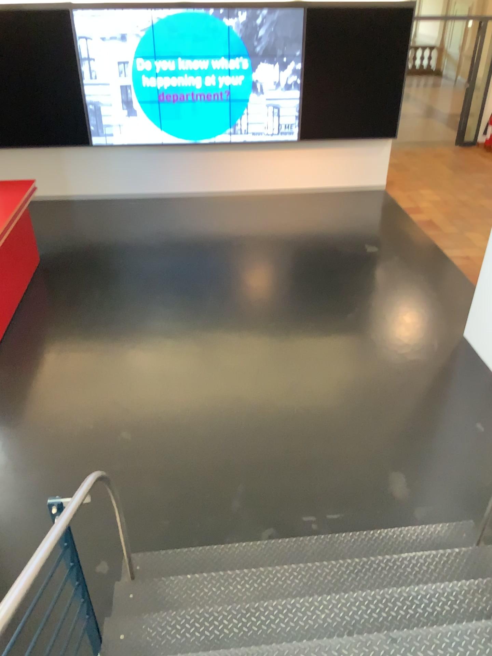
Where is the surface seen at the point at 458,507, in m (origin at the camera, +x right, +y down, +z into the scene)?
(1.41, 1.23, 3.60)

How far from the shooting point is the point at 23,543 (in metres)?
3.56

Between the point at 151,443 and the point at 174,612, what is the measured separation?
5.52ft

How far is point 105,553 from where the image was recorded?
3.34 metres

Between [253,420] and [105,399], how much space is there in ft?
4.19

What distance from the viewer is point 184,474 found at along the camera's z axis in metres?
3.96

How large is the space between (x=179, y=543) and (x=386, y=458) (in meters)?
1.66

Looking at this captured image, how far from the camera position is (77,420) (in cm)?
439

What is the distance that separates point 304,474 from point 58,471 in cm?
178

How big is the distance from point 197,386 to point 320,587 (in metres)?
2.27

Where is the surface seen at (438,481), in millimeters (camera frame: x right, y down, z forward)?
(1370, 1140, 3865)

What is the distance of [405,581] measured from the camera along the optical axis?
2.82m

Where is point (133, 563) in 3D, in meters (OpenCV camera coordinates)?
(-0.65, 1.41, 3.16)

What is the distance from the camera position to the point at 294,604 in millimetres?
2664

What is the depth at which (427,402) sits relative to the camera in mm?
4613

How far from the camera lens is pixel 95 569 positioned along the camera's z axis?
10.5 ft

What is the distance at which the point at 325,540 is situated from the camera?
3.35 metres

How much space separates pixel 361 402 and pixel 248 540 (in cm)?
169
